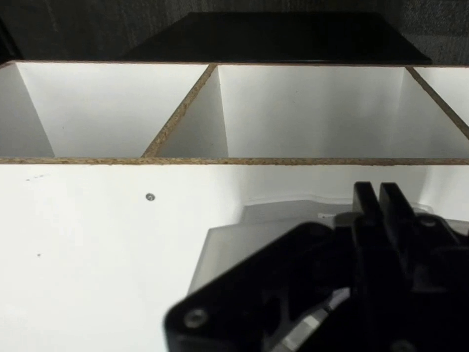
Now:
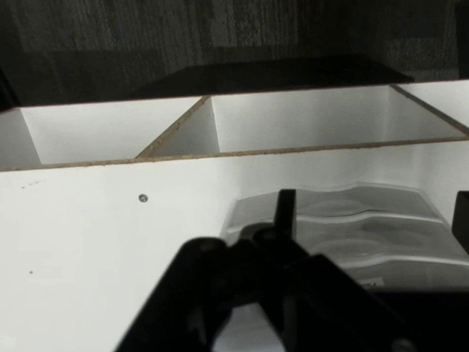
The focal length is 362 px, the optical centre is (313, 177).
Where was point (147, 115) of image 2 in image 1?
[150, 80]
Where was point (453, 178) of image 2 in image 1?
[464, 198]
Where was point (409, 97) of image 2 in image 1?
[424, 85]
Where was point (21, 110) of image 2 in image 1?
[17, 65]
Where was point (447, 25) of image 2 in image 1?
out of view
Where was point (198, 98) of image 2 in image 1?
[204, 67]
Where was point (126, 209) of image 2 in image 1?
[132, 207]
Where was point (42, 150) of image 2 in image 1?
[40, 107]
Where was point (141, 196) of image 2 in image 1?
[148, 195]
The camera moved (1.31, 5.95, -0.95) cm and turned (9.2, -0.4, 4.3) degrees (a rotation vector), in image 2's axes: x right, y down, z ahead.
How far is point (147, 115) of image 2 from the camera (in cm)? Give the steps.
Match in image 1: (150, 80)
Lens distortion: small
Without the rotation = (150, 80) rotated by (-9.2, 0.4, -4.3) degrees = (153, 152)
Parallax in y = 152 − 115 = 37 px
Pixels from centre = 152 − 177 = -25 px
Depth = (focal length × move down − pixels from centre × move ahead) ÷ parallax = (362 × 5.95 − (-25) × (-0.95)) ÷ 37 = (2153.9 − 23.75) ÷ 37 = 2130.15 ÷ 37 = 57.6 cm
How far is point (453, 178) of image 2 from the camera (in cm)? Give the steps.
Match in image 1: (464, 198)
Lens distortion: small
Without the rotation = (464, 198) rotated by (-9.2, 0.4, -4.3) degrees = (473, 246)
Parallax in y = 246 − 178 = 68 px
Pixels from centre = 246 − 177 = 69 px
Depth = (focal length × move down − pixels from centre × move ahead) ÷ parallax = (362 × 5.95 − 69 × (-0.95)) ÷ 68 = (2153.9 − (-65.55)) ÷ 68 = 2219.45 ÷ 68 = 32.6 cm
